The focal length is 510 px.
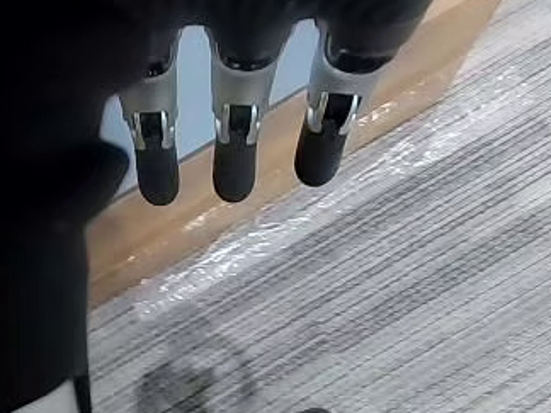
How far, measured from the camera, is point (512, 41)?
2.372ft

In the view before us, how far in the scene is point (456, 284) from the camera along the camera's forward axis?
60.1cm

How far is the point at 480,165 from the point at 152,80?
0.58 meters

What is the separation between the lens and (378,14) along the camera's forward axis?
0.302ft

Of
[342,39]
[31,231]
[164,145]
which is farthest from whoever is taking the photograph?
[164,145]

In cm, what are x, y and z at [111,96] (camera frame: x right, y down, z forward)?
(-2.1, -1.4, 6.6)

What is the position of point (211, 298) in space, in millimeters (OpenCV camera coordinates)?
(-74, 106, 584)

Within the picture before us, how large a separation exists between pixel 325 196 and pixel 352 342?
0.585 feet

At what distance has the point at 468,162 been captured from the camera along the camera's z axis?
660mm

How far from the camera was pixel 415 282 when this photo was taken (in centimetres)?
60.0

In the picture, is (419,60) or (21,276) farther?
(419,60)

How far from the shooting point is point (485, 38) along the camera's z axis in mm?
726

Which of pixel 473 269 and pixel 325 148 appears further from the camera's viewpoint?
pixel 473 269

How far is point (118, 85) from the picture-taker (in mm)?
63

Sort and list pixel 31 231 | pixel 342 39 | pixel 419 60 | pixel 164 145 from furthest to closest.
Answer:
pixel 419 60 → pixel 164 145 → pixel 342 39 → pixel 31 231

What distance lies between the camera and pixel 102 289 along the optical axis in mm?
521

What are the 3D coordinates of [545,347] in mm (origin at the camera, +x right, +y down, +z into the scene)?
(290, 155, 581)

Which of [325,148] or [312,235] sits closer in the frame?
[325,148]

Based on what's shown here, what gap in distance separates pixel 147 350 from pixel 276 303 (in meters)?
0.16

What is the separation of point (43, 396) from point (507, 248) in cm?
62.5

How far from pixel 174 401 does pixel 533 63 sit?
60.2cm

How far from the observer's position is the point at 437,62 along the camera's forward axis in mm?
572

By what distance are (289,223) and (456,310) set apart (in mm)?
210
